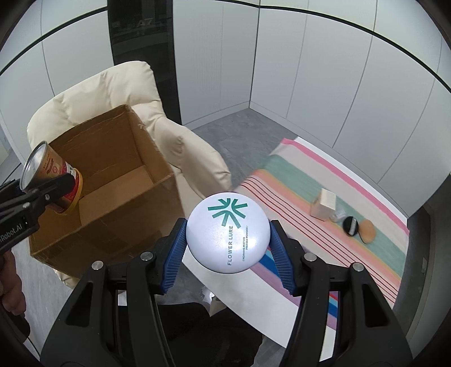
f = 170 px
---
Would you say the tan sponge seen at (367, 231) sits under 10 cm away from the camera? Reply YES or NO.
NO
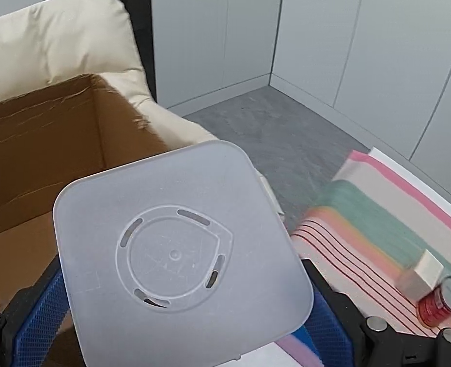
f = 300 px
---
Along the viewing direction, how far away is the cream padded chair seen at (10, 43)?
About 38.0 cm
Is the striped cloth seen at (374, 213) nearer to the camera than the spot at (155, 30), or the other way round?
The striped cloth seen at (374, 213)
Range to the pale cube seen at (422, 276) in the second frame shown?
About 32.6 cm
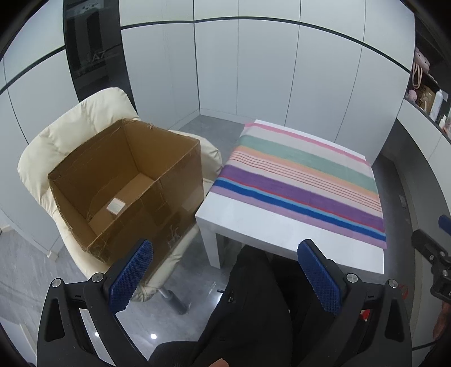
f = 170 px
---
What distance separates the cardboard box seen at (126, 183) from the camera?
About 52.7 cm
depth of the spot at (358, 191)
About 46.0 cm
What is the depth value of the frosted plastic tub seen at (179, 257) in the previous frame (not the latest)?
About 9.7 cm
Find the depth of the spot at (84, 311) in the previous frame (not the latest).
About 8.5 cm
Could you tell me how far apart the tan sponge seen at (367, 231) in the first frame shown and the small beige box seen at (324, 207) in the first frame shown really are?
About 16.5 cm
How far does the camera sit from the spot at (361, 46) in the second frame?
About 113.6 cm
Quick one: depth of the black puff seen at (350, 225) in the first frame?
About 34.0 cm
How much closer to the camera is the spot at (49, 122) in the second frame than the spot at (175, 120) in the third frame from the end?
84.1 cm
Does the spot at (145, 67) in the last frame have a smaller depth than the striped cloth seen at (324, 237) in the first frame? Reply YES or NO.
NO
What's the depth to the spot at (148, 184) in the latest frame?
About 52.5 cm
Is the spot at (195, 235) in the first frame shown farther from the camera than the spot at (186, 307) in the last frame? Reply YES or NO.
NO
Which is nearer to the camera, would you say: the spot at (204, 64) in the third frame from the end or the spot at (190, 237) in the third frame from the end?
The spot at (190, 237) in the third frame from the end
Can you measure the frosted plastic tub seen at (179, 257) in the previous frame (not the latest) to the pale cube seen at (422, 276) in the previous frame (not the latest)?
About 37.9 cm
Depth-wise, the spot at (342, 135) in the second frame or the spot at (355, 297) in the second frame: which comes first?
The spot at (355, 297) in the second frame
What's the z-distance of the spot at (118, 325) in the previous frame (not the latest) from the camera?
About 8.5 cm
